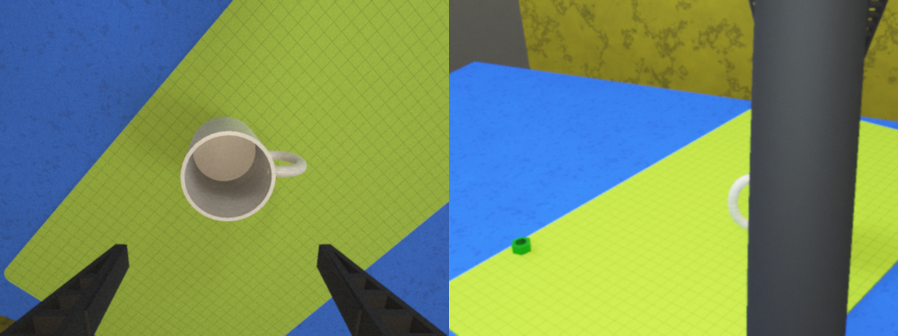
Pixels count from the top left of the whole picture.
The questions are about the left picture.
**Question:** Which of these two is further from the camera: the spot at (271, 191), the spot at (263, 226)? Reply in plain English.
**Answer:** It's the spot at (263, 226).

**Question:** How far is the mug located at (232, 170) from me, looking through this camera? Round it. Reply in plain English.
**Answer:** Maybe 32 cm.

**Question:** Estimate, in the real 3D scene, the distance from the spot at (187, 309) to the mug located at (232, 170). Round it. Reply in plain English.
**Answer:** About 20 cm, straight-line.

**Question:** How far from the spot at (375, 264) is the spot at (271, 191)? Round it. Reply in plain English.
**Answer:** About 24 cm apart.

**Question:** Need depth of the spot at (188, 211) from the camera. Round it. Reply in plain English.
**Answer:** Depth: 33 cm.

